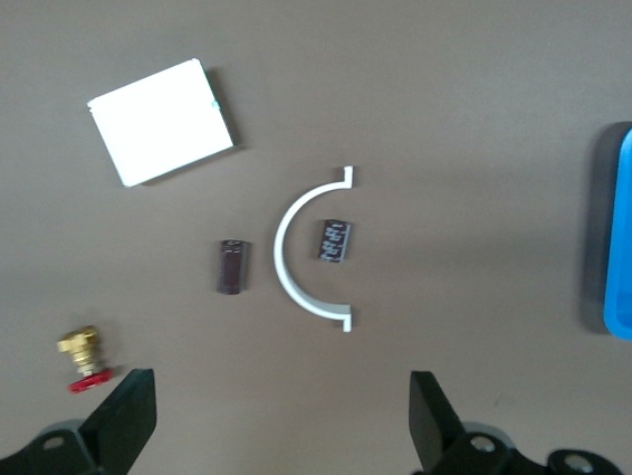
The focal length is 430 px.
(1) Is the capacitor @ column 334, row 238 out past 28 cm from the camera? (Y/N)
Solution: Y
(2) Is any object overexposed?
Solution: Yes, the top of the white box looks washed out, with almost no surface detail.
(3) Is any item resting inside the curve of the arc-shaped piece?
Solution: Yes, a dark cylinder with pale markings sits inside the curve.
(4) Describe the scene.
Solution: Several small items are spread out on a plain grey surface: a white box, a white curved piece, two dark cylindrical parts and a brass fitting with a red part. The edge of a blue object shows at the right. Two black gripper fingers reach in from the bottom.
(5) How far away from the viewer does the spot at pixel column 323, row 420 sit? Round it.
Solution: 58 cm
